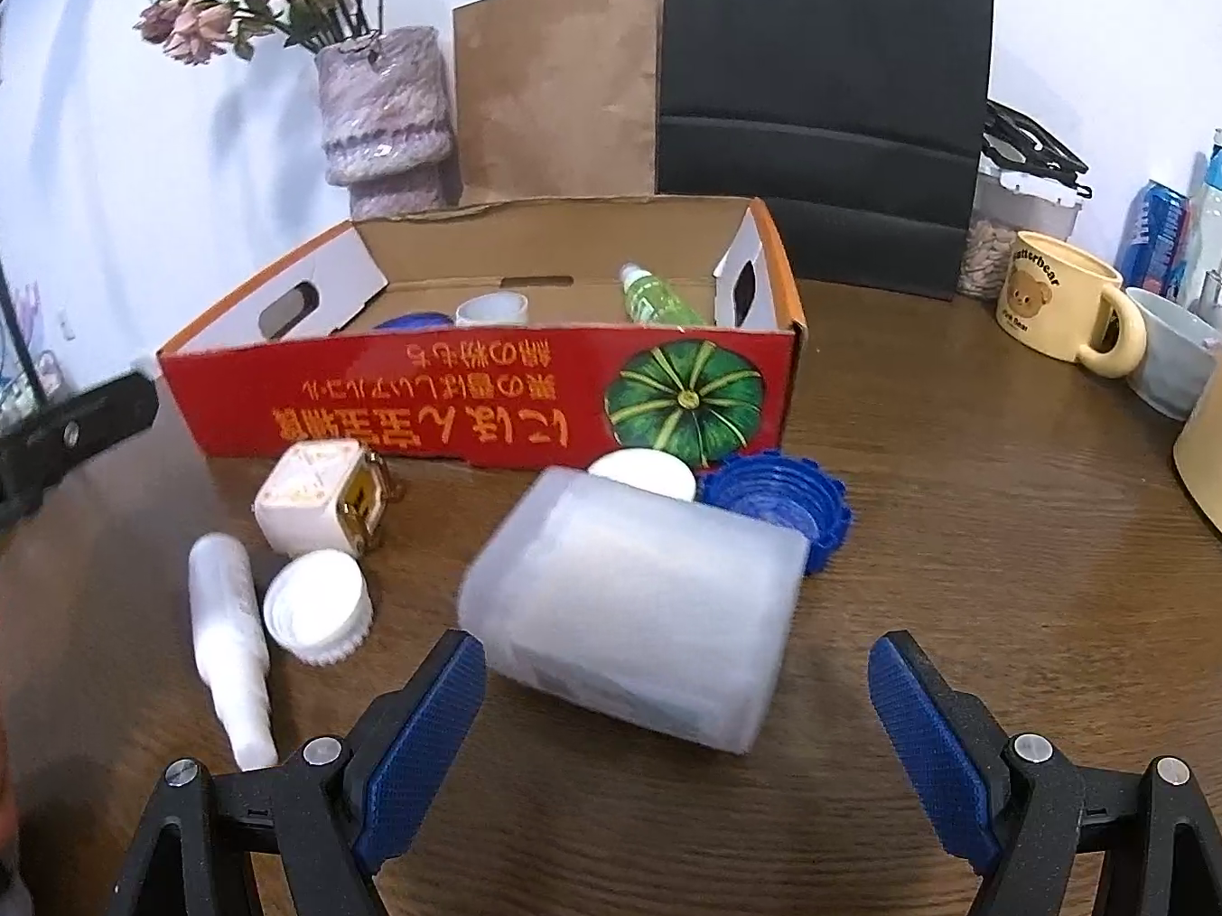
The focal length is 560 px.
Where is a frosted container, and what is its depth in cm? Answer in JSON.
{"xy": [633, 604], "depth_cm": 13.4}
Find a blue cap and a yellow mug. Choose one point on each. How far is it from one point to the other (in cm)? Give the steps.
Blue cap: at (784, 490), depth ~ 19.7 cm
Yellow mug: at (1059, 299), depth ~ 31.4 cm
Offset in the image plane ~ 27.1 cm
Depth offset = 31.4 - 19.7 = 11.7 cm
Straight-line distance = sqrt(offset in the image plane**2 + depth offset**2) = sqrt(27.1**2 + 11.7**2) = 29.5 cm
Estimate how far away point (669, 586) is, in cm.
13.7
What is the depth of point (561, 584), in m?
0.137
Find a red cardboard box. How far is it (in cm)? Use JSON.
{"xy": [292, 359], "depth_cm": 19.0}
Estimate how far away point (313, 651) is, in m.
0.147
